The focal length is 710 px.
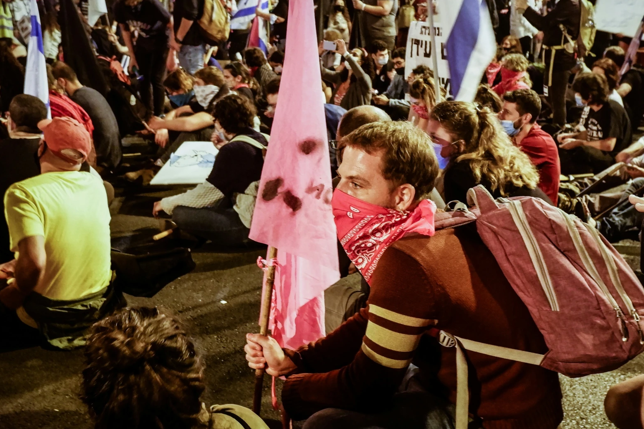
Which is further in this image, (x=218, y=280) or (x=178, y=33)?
(x=178, y=33)

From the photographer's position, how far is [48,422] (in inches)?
141

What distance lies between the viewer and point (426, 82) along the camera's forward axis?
223 inches

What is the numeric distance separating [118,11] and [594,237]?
904 centimetres

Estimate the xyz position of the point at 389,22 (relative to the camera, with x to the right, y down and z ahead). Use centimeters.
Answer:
(119, -336, 1270)

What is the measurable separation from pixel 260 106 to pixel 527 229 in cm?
683

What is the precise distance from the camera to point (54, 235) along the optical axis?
402 centimetres

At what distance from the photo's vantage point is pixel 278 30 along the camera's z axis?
14.7 metres

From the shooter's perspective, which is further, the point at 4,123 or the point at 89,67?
the point at 89,67

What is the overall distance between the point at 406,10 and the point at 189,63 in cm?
449

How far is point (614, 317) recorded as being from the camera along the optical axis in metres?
1.96

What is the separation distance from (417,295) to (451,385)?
0.49 meters

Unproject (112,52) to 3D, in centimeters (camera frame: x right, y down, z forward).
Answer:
(-331, -256, 1154)

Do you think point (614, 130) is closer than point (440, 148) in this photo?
No

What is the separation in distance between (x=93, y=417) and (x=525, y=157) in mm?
3185

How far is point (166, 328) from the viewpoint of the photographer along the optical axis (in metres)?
1.89

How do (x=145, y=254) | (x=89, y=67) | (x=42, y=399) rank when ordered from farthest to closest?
1. (x=89, y=67)
2. (x=145, y=254)
3. (x=42, y=399)

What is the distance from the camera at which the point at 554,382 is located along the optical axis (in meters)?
2.24

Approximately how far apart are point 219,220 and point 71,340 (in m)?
1.87

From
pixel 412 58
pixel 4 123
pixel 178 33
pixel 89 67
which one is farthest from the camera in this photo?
pixel 178 33

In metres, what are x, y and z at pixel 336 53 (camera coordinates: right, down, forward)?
(0.18, -2.06, 9.25)

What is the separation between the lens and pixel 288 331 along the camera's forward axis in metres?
3.19

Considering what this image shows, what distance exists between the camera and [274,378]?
319cm
